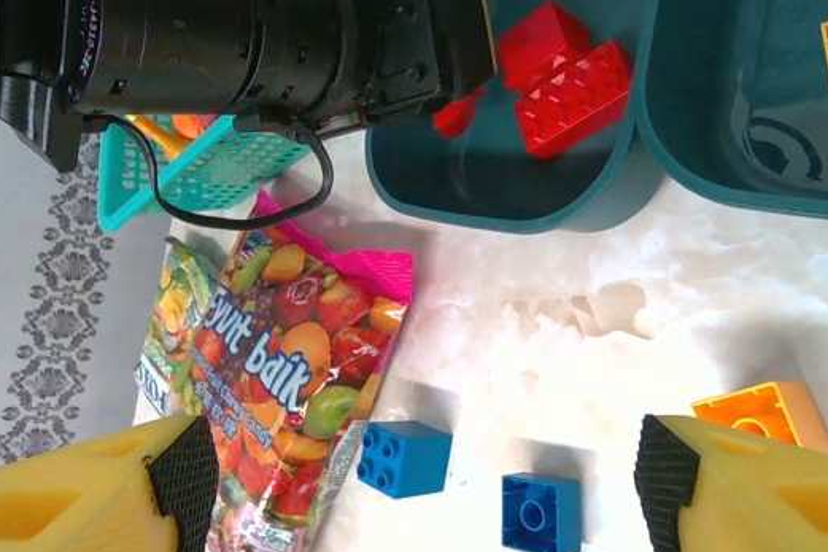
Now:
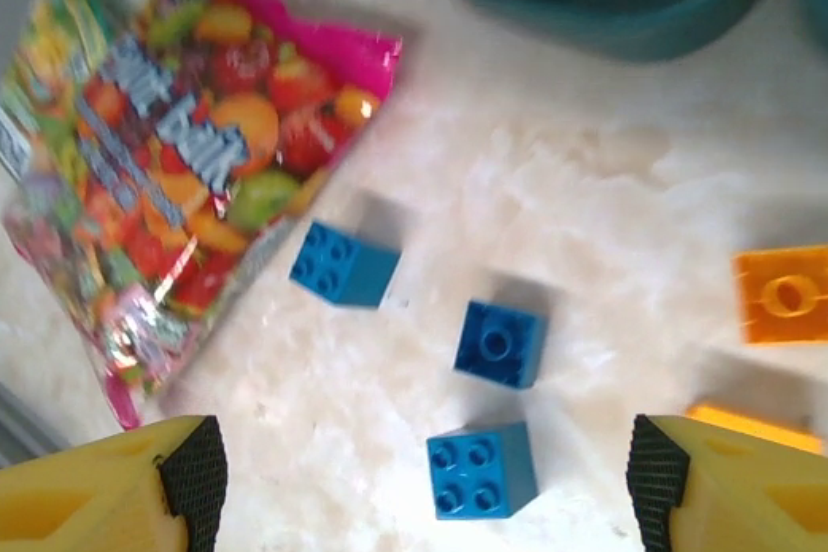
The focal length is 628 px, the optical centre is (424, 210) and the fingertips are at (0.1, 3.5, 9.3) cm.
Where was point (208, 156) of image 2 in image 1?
[282, 381]
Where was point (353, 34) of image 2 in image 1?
[375, 254]
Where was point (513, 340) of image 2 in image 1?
[546, 508]
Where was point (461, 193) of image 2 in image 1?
[489, 371]
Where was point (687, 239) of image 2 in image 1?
[682, 380]
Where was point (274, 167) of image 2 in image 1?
[332, 381]
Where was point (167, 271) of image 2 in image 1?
[266, 487]
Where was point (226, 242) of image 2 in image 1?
[310, 452]
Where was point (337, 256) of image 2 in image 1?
[388, 454]
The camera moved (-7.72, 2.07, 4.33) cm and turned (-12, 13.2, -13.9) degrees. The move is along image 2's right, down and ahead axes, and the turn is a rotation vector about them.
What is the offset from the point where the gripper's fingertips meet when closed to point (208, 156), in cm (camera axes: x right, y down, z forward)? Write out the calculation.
In image 1: (282, 381)
Lens distortion: small
With the camera's turn undone = (282, 381) rotated by (12, -13.2, 13.9) degrees = (102, 196)
Disparity in x = 102 − 208 = -106 px
Pixels from centre = 102 − 424 = -322 px
Depth = (focal length × move right − pixels from centre × move ahead) ÷ disparity = (628 × (-7.72) − (-322) × 4.33) ÷ (-106) = (-4848.16 − (-1394.26)) ÷ (-106) = -3453.9 ÷ (-106) = 32.6 cm
Right of the camera = (x − centre x) × depth ÷ focal length = (208 − 424) × 32.6 ÷ 628 = -11.2 cm
Down from the camera = (y − centre y) × depth ÷ focal length = (156 − 210) × 32.6 ÷ 628 = -2.8 cm
Offset = (right, down, depth) − fingertips = (-11.2, -2.8, 32.6) − (0.1, 3.5, 9.3) = (-11.3, -6.3, 23.3) cm
Would the fingertips close on that exact spot? no
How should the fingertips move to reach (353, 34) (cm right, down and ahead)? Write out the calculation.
In image 1: (375, 254)
Lens distortion: small
With the camera's turn undone = (375, 254) rotated by (12, -13.2, 13.9) degrees = (230, 89)
Disparity in x = 230 − 353 = -123 px
Pixels from centre = 230 − 424 = -194 px
Depth = (focal length × move right − pixels from centre × move ahead) ÷ disparity = (628 × (-7.72) − (-194) × 4.33) ÷ (-123) = (-4848.16 − (-840.02)) ÷ (-123) = -4008.14 ÷ (-123) = 32.6 cm
Right of the camera = (x − centre x) × depth ÷ focal length = (353 − 424) × 32.6 ÷ 628 = -3.7 cm
Down from the camera = (y − centre y) × depth ÷ focal length = (34 − 210) × 32.6 ÷ 628 = -9.1 cm
Offset = (right, down, depth) − fingertips = (-3.7, -9.1, 32.6) − (0.1, 3.5, 9.3) = (-3.8, -12.6, 23.3) cm
Would the fingertips close on that exact spot? no
